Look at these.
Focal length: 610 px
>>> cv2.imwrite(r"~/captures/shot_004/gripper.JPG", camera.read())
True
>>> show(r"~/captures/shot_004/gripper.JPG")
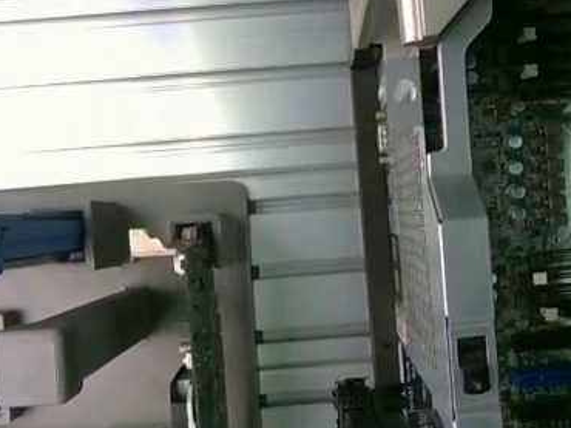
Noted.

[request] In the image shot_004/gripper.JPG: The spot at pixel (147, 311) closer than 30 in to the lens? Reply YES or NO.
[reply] YES.
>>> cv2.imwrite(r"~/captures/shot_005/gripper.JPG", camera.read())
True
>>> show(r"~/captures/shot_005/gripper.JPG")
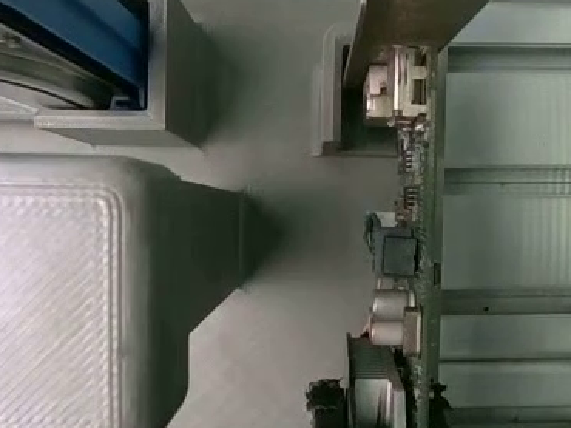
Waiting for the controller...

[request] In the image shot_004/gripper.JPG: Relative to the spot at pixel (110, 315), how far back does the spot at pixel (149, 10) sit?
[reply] 2.7 in.
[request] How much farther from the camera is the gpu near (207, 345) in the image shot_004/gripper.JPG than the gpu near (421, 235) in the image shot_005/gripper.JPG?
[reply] 7.4 in.
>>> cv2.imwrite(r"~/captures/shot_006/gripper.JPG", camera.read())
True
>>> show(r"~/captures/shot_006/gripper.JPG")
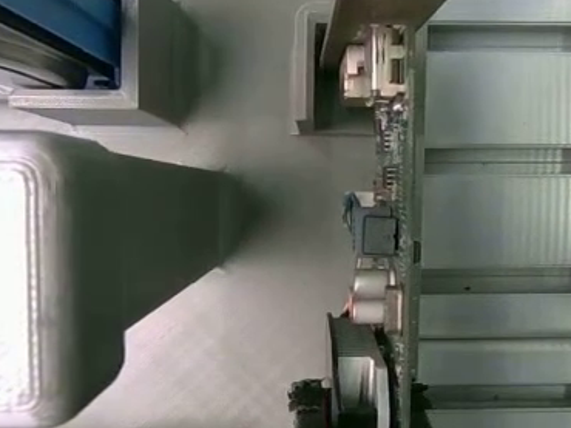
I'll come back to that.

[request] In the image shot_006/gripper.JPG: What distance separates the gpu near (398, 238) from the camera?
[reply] 5.0 in.
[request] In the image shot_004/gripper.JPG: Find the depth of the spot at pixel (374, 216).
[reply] 13.8 in.
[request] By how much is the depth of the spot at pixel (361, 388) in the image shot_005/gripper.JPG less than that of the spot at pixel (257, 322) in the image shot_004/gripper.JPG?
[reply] 9.9 in.
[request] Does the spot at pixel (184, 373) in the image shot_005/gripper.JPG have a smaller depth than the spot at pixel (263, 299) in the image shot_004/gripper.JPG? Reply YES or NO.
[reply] YES.
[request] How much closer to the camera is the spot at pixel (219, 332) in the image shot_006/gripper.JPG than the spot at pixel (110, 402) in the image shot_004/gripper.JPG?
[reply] 6.9 in.
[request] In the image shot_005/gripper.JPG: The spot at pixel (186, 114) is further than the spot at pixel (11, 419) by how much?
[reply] 4.7 in.
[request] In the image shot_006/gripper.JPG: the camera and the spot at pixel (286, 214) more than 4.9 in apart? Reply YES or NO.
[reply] YES.
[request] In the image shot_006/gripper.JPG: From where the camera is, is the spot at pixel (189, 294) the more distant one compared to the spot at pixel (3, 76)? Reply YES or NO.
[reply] YES.
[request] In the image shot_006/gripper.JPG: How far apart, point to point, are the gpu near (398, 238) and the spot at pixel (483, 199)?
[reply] 3.1 in.
